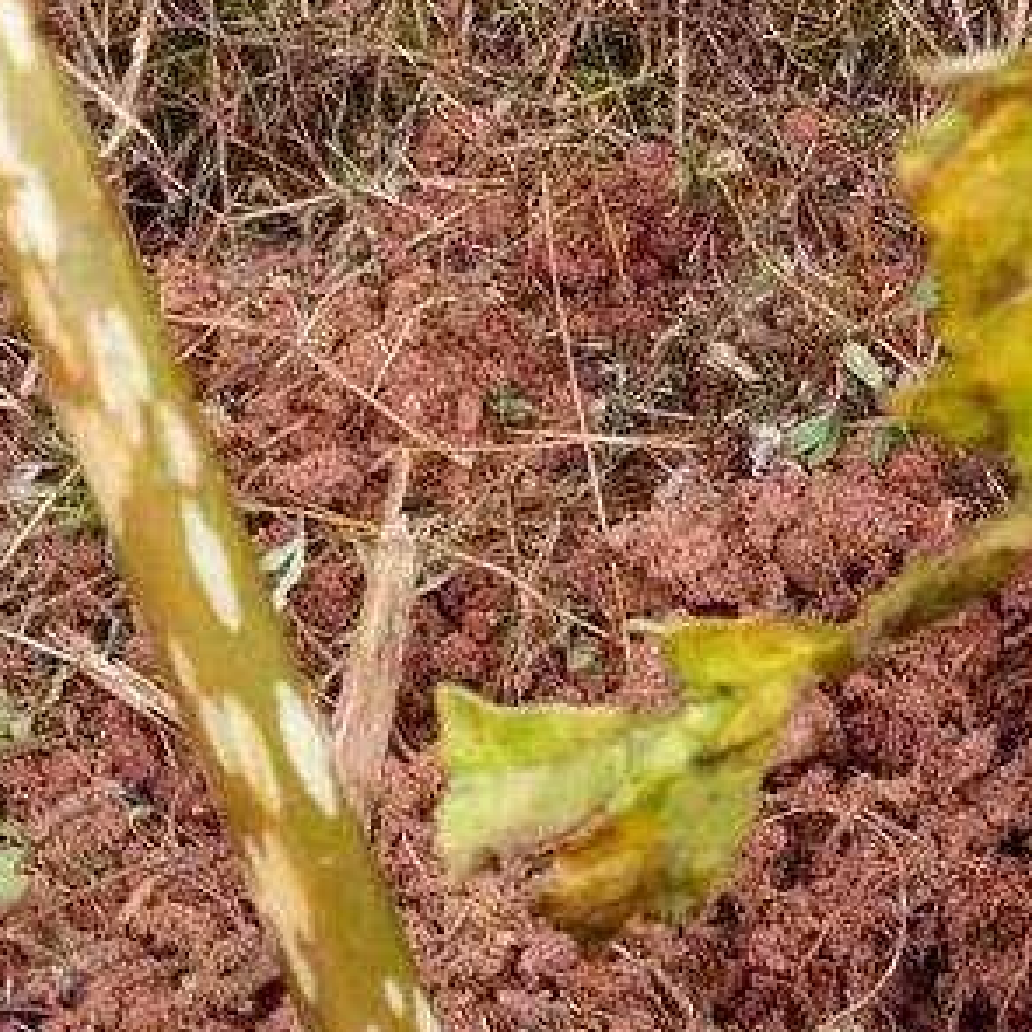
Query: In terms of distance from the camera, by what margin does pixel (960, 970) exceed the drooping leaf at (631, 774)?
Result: 12.7 inches
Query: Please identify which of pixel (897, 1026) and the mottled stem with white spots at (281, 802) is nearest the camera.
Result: The mottled stem with white spots at (281, 802)
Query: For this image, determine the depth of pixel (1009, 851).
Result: 36.8 inches
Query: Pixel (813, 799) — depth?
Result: 37.7 inches
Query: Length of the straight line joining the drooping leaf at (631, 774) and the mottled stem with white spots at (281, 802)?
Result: 2.3 inches
